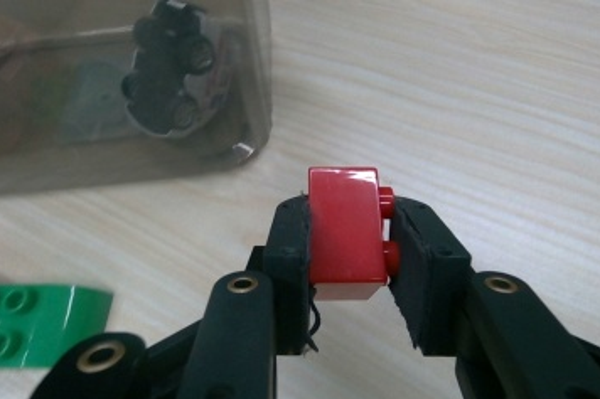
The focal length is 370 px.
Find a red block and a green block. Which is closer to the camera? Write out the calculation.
Red block: at (348, 231), depth ≈ 9.7 cm
Green block: at (26, 324), depth ≈ 14.3 cm
Compare the depths: 9.7 < 14.3
Closer to the camera: red block
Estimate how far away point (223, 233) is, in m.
0.176
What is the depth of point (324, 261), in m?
0.093
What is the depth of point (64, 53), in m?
0.242
